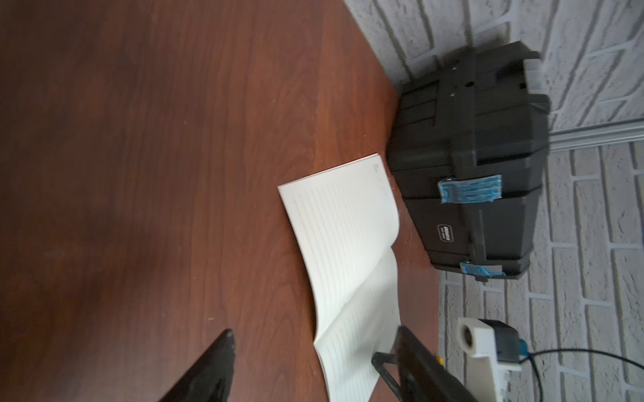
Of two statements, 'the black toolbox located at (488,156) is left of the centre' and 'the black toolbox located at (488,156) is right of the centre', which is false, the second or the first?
the first
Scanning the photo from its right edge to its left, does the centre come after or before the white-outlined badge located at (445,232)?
after
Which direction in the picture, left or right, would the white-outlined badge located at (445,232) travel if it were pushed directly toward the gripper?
left
